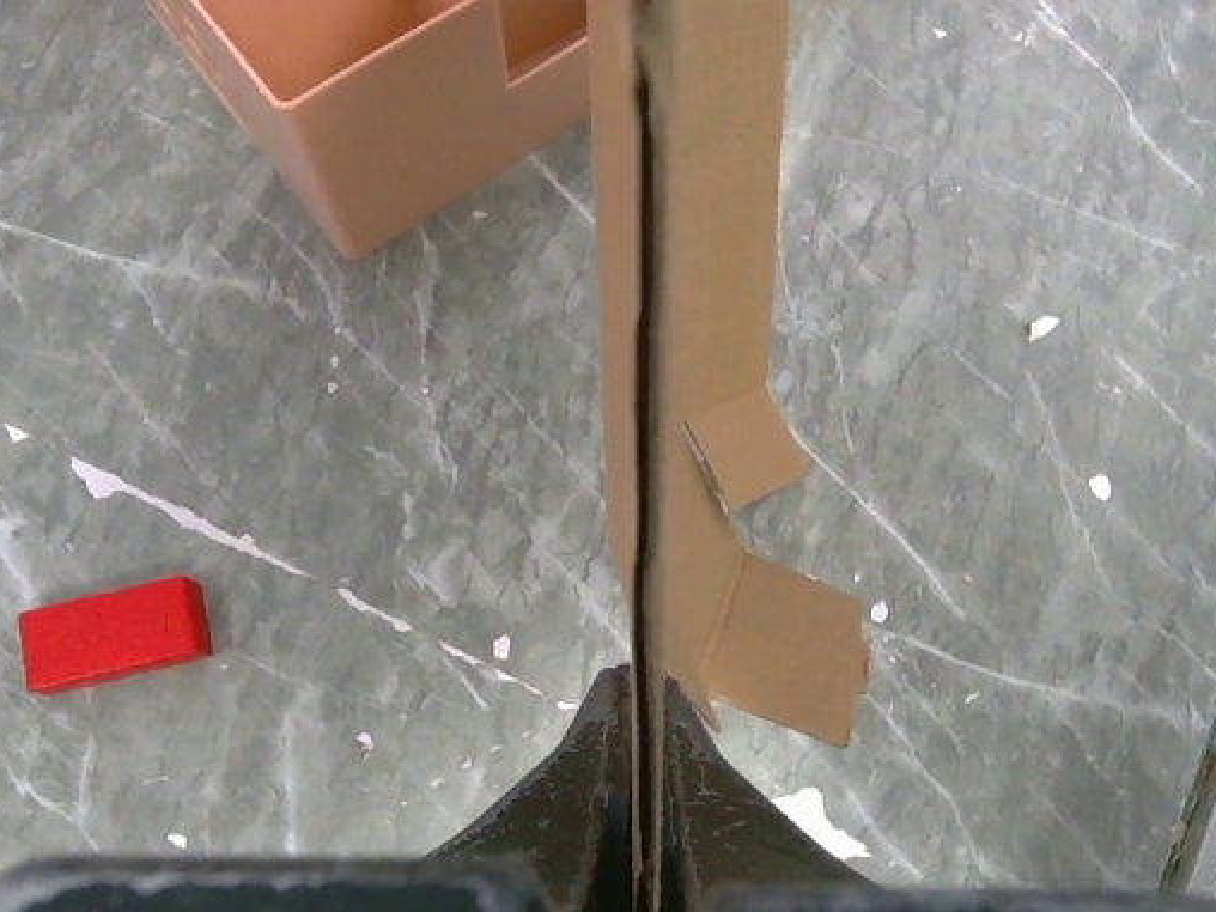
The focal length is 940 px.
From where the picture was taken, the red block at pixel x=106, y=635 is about 32.1cm away.
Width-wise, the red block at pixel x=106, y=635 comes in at 3.0cm.
